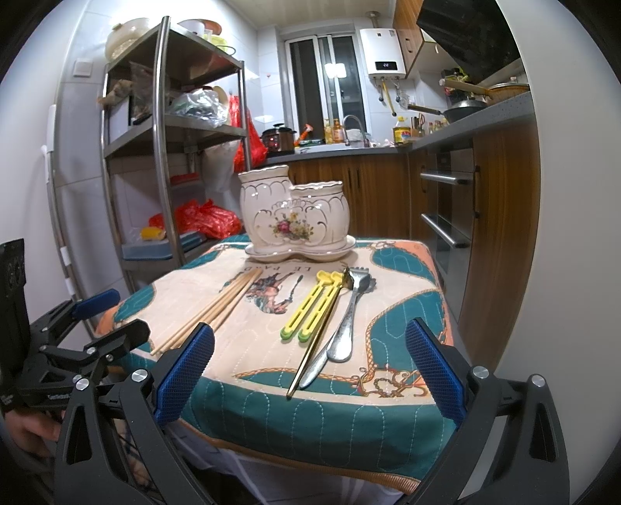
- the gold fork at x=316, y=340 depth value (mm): 197
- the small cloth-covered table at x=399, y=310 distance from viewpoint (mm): 223
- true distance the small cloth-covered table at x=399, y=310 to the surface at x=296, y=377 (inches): 4.8
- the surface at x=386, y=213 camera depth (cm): 167.1
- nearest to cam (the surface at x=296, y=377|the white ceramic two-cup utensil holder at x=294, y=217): surface at x=296, y=377
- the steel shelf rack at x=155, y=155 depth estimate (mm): 508
